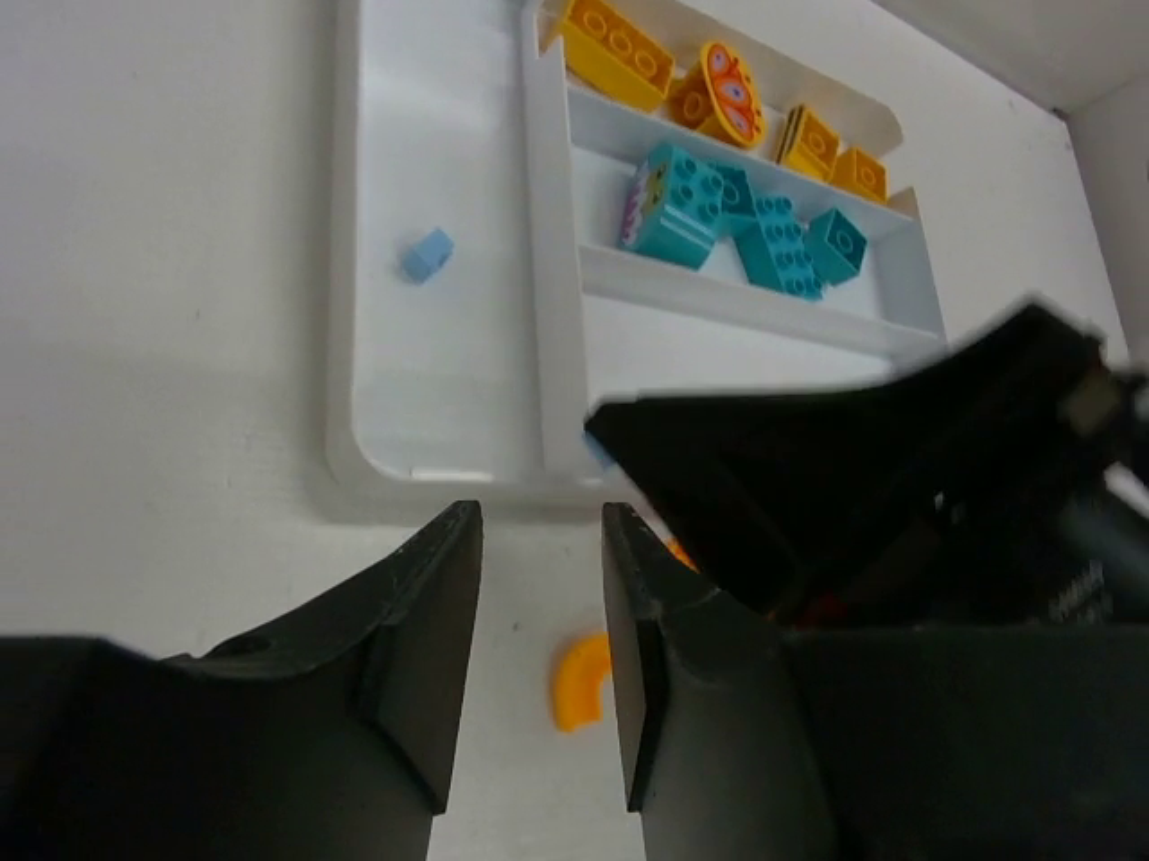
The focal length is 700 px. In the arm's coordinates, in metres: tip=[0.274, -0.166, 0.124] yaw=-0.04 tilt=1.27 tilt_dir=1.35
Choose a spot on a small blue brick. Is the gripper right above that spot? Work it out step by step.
Small blue brick: pixel (428, 255)
Going straight down, the gripper lands at: (390, 585)
Gap right in the picture ≈ -0.001 m
Gap up in the picture ≈ 0.126 m
Picture right, in the arm's axes = (cos(yaw), sin(yaw)) = (cos(-0.04), sin(-0.04)) = (0.999, -0.040)
Picture up, in the arm's axes = (-sin(yaw), cos(yaw)) = (0.040, 0.999)
Move = gap right · picture right + gap up · picture up = -0.001 · (0.999, -0.040) + 0.126 · (0.040, 0.999) = (0.004, 0.126) m
Target = tip + move = (0.274, -0.166) + (0.004, 0.126) = (0.278, -0.040) m
Length of the move = √(0.004² + 0.126²) = 0.126 m
Lined up (within 0.02 m)? 0.126 ≥ 0.02, so no
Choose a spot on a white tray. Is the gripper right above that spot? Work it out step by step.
White tray: pixel (469, 375)
Going straight down, the gripper lands at: (390, 585)
Gap right in the picture ≈ 0.025 m
Gap up in the picture ≈ 0.086 m
Picture right, in the arm's axes = (cos(yaw), sin(yaw)) = (cos(-0.04), sin(-0.04)) = (0.999, -0.040)
Picture up, in the arm's axes = (-sin(yaw), cos(yaw)) = (0.040, 0.999)
Move = gap right · picture right + gap up · picture up = 0.025 · (0.999, -0.040) + 0.086 · (0.040, 0.999) = (0.028, 0.085) m
Target = tip + move = (0.274, -0.166) + (0.028, 0.085) = (0.302, -0.081) m
Length of the move = √(0.028² + 0.085²) = 0.089 m
Lined up (within 0.02 m)? 0.089 ≥ 0.02, so no
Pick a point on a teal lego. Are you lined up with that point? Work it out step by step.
Teal lego: pixel (672, 214)
Going straight down, the gripper lands at: (390, 585)
Gap right in the picture ≈ 0.101 m
Gap up in the picture ≈ 0.166 m
Picture right, in the arm's axes = (cos(yaw), sin(yaw)) = (cos(-0.04), sin(-0.04)) = (0.999, -0.040)
Picture up, in the arm's axes = (-sin(yaw), cos(yaw)) = (0.040, 0.999)
Move = gap right · picture right + gap up · picture up = 0.101 · (0.999, -0.040) + 0.166 · (0.040, 0.999) = (0.108, 0.162) m
Target = tip + move = (0.274, -0.166) + (0.108, 0.162) = (0.382, -0.004) m
Length of the move = √(0.108² + 0.162²) = 0.195 m
Lined up (within 0.02 m)? 0.195 ≥ 0.02, so no
